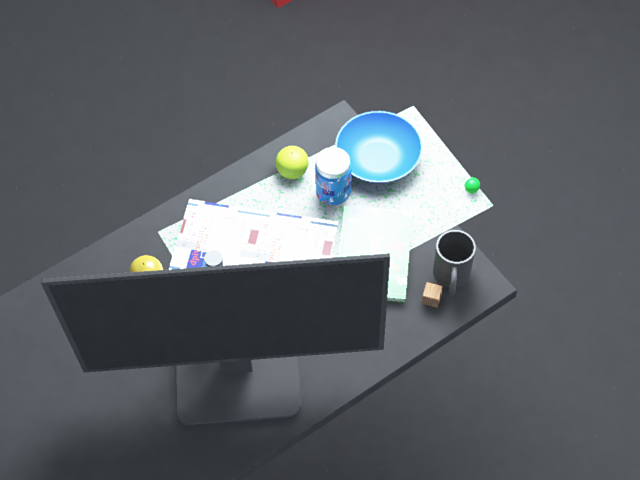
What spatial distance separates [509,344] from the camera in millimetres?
2916

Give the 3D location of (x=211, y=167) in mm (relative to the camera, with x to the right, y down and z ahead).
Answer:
(-312, -209, 3219)

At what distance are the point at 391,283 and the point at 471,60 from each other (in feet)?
4.950

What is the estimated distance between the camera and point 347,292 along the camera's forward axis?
1.744 meters

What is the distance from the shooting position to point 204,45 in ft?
11.335

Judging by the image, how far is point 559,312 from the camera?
9.715ft

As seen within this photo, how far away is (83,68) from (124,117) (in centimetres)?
23.6

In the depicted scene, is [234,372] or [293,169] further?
[293,169]

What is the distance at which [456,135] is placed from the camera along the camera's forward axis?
10.705 ft

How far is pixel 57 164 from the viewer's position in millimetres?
3234

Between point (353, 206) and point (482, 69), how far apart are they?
1.374m

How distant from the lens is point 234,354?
74.97 inches

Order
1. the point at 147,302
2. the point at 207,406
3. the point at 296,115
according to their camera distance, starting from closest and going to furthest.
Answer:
the point at 147,302 → the point at 207,406 → the point at 296,115

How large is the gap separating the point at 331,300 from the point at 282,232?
0.416 meters

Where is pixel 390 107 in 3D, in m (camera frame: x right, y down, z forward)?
(0.209, -0.393, 3.320)

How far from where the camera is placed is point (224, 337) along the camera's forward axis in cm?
184.6

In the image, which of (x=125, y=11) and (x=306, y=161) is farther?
(x=125, y=11)
